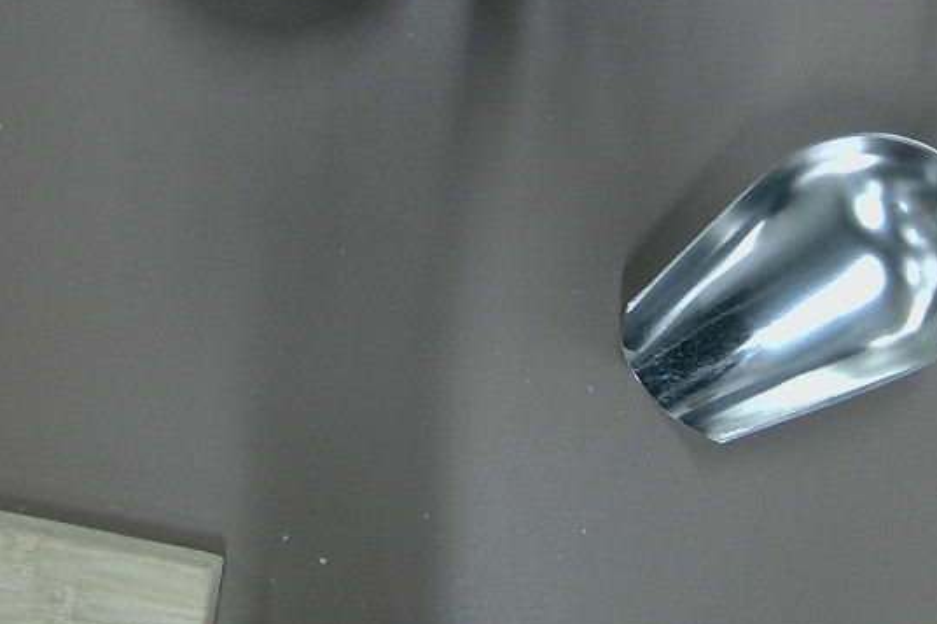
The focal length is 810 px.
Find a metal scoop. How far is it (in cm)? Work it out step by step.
Position in the image: (848, 270)
Opposite edges: (795, 154), (885, 379)
Size in the image = sqrt((885 - 795)**2 + (379 - 154)**2) = 242 px
Real size ~ 9.7 cm
Depth = focal length * real size / size in the image = 810 * 9.7 / 242 = 32.5 cm
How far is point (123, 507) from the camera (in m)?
0.369
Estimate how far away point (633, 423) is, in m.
0.358
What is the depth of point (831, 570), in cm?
35.4
